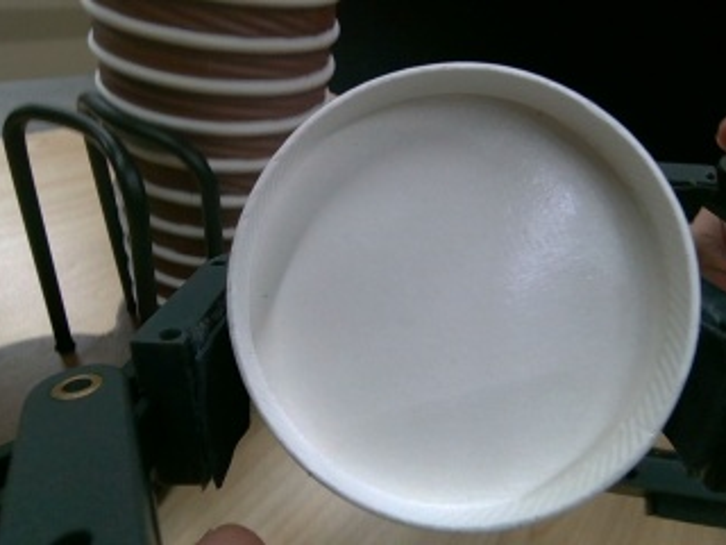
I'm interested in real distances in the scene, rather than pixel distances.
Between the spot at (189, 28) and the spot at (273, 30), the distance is 2.5 cm.
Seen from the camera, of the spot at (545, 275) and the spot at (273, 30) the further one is the spot at (273, 30).
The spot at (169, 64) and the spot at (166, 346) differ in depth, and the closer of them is the spot at (166, 346).
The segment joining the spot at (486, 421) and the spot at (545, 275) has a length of 2.8 cm.
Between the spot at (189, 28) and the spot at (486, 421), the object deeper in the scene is the spot at (189, 28).
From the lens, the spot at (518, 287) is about 8.8 cm away.
